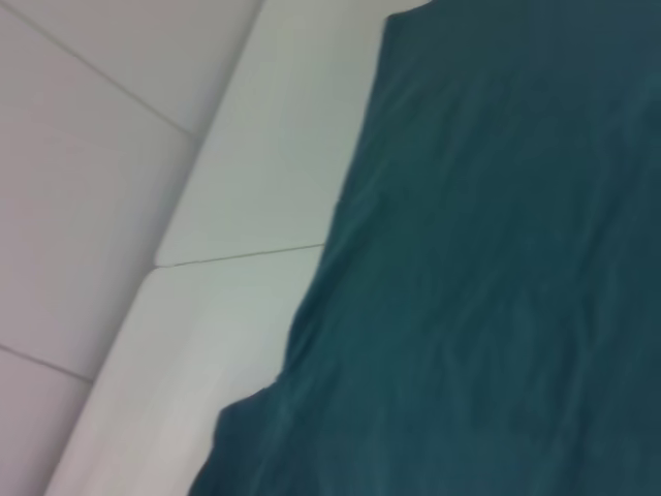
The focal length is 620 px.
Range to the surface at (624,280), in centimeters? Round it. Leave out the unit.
37
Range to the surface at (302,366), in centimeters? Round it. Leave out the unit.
52
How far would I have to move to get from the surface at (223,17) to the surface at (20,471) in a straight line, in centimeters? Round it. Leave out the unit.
71
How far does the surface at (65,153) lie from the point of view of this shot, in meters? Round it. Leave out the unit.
0.83
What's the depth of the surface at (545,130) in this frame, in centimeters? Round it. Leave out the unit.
46
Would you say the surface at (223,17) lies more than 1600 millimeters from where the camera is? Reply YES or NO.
NO
